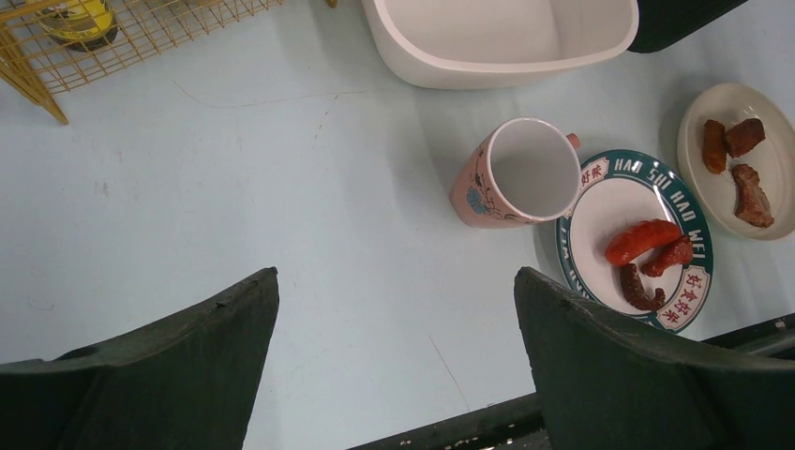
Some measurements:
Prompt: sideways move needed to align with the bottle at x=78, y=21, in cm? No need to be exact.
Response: left by 21

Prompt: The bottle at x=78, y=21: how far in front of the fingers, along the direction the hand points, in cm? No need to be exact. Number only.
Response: 19

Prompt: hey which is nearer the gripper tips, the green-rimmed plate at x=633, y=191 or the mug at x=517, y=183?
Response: mug

